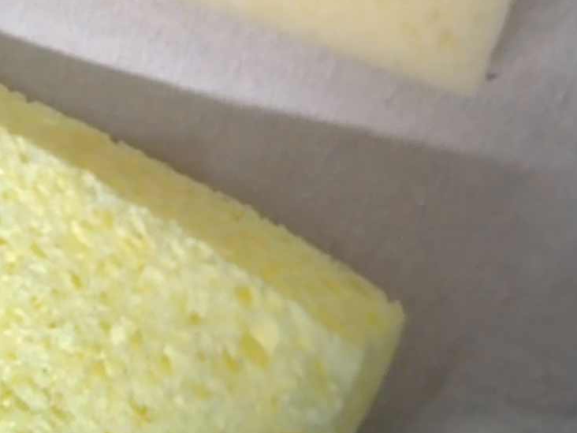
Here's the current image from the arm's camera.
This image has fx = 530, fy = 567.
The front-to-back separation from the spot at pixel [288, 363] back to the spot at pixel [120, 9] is 20 mm.
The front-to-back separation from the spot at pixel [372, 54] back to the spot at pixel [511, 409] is 28 mm.
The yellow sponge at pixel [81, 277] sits 87 mm from the camera.
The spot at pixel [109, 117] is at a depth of 105 mm.
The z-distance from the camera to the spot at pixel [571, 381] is 97 mm.
